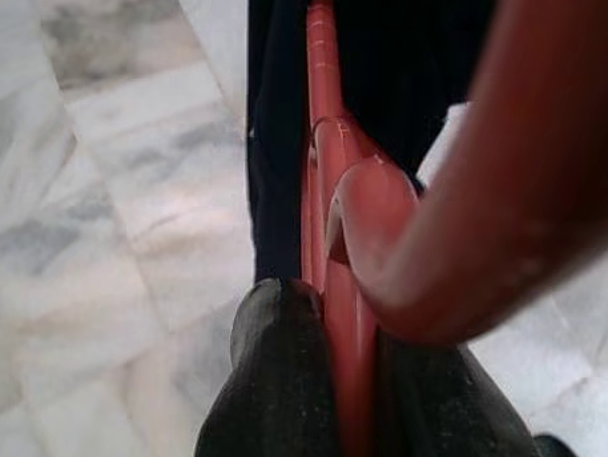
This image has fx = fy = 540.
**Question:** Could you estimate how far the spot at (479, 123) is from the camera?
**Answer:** 7.6 centimeters

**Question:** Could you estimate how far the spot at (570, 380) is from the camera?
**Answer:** 79.7 centimeters

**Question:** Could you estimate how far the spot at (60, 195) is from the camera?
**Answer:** 106.2 centimeters

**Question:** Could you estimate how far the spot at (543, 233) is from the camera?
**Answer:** 7.2 centimeters

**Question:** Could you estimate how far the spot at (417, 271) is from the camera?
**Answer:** 8.3 centimeters

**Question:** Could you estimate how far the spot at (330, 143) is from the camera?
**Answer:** 12.3 centimeters

